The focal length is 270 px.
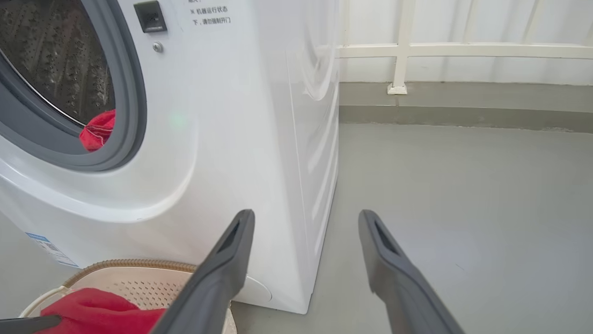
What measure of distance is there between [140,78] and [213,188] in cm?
12.0

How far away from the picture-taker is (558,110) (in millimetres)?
741

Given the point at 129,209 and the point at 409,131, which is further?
the point at 409,131

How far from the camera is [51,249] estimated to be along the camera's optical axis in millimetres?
514

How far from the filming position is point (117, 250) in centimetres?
42.7

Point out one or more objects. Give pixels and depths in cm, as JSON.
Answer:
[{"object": "drum", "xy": [51, 52], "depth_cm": 43.2}]

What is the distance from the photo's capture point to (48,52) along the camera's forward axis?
1.404ft

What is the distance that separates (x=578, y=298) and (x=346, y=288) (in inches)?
14.95

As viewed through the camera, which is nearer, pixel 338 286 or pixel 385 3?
pixel 338 286

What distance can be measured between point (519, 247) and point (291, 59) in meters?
0.556

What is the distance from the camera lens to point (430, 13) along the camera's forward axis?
2.683 ft

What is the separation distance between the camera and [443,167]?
0.688 meters

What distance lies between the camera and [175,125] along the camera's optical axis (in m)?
0.255

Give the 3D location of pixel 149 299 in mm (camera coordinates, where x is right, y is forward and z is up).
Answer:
(-254, 443, -229)

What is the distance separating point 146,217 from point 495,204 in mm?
677

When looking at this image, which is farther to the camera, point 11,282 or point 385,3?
point 385,3

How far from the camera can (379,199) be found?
0.624 m

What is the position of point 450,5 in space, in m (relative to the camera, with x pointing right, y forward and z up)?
(0.467, 0.792, 0.492)
